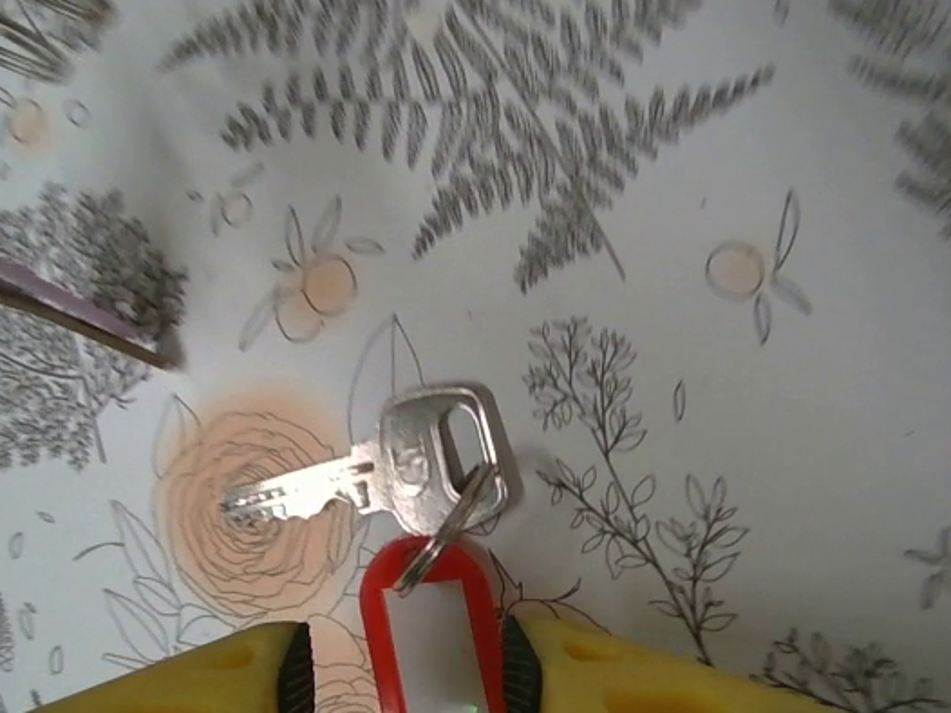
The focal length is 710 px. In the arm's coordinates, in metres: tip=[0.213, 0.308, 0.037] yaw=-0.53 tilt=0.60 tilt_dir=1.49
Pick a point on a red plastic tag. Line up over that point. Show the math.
Red plastic tag: at (442, 684)
Spot straight below the gripper: (444, 615)
Gap right in the picture ≈ -0.001 m
Gap up in the picture ≈ -0.012 m
Picture right, in the arm's axes = (cos(yaw), sin(yaw)) = (cos(-0.53), sin(-0.53)) = (0.863, -0.506)
Picture up, in the arm's axes = (-sin(yaw), cos(yaw)) = (0.506, 0.863)
Move = gap right · picture right + gap up · picture up = -0.001 · (0.863, -0.506) + (-0.012) · (0.506, 0.863) = (-0.007, -0.010) m
New position = tip + move = (0.213, 0.308) + (-0.007, -0.010) = (0.206, 0.298) m
Distance to move = √((-0.007)² + (-0.010)²) = 0.012 m
Already lined up (within 0.02 m)? 0.012 < 0.02, so yes
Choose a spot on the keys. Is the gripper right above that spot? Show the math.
Keys: at (433, 447)
Spot straight below the gripper: (444, 615)
Gap right in the picture ≈ -0.002 m
Gap up in the picture ≈ 0.027 m
Picture right, in the arm's axes = (cos(yaw), sin(yaw)) = (cos(-0.53), sin(-0.53)) = (0.863, -0.506)
Picture up, in the arm's axes = (-sin(yaw), cos(yaw)) = (0.506, 0.863)
Move = gap right · picture right + gap up · picture up = -0.002 · (0.863, -0.506) + 0.027 · (0.506, 0.863) = (0.012, 0.024) m
New position = tip + move = (0.213, 0.308) + (0.012, 0.024) = (0.225, 0.332) m
Distance to move = √(0.012² + 0.024²) = 0.027 m
Lined up (within 0.02 m)? 0.027 ≥ 0.02, so no
